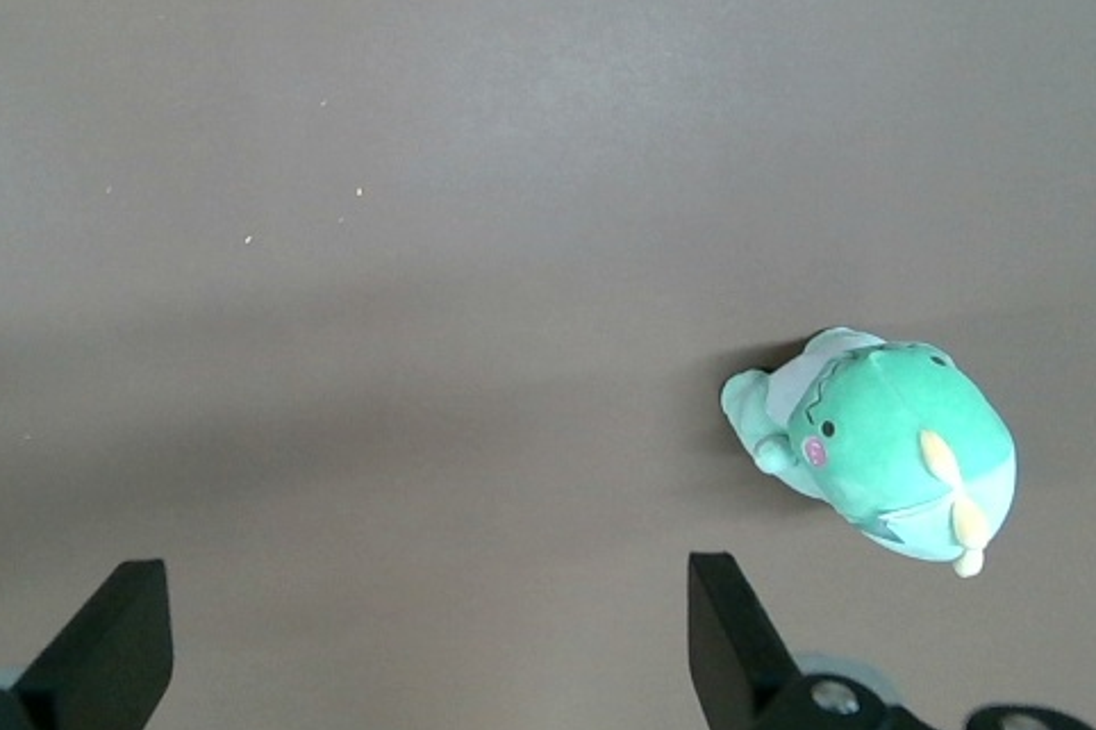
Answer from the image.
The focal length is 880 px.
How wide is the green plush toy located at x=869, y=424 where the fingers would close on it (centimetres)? That'd be about 9.6 cm.
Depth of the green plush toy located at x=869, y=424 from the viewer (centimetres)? The green plush toy located at x=869, y=424 sits about 43.3 cm away.
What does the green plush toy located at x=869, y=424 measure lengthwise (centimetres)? That's around 15.0 cm.
